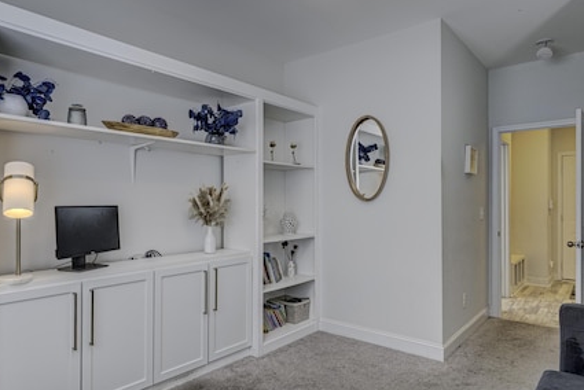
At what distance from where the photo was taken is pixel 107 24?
9.28 feet

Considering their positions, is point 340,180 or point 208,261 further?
point 340,180

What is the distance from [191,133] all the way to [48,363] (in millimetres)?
1943

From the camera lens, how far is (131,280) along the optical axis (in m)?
2.45

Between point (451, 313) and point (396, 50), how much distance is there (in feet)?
7.67

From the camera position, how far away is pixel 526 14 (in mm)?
3266

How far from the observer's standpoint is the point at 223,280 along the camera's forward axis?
3.06 metres

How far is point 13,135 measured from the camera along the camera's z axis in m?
2.31

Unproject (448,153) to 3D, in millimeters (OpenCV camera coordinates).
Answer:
(1338, -358, 3524)

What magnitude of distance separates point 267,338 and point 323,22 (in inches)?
107

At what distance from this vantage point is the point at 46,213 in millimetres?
2476

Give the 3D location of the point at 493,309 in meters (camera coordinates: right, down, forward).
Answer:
(2.22, 1.27, 4.52)

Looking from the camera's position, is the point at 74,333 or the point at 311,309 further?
the point at 311,309

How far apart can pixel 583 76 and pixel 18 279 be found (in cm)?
497

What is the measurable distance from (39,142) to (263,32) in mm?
2059

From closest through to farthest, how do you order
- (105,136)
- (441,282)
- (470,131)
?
(105,136)
(441,282)
(470,131)

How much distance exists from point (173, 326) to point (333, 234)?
183cm

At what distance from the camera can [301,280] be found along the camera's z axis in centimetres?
389

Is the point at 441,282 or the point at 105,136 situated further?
the point at 441,282

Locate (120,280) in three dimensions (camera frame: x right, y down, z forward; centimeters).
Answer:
(-104, 52, 239)

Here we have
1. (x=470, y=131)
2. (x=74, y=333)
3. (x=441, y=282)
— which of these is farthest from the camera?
(x=470, y=131)

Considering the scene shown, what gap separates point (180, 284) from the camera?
2745mm

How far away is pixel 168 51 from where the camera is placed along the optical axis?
3225mm
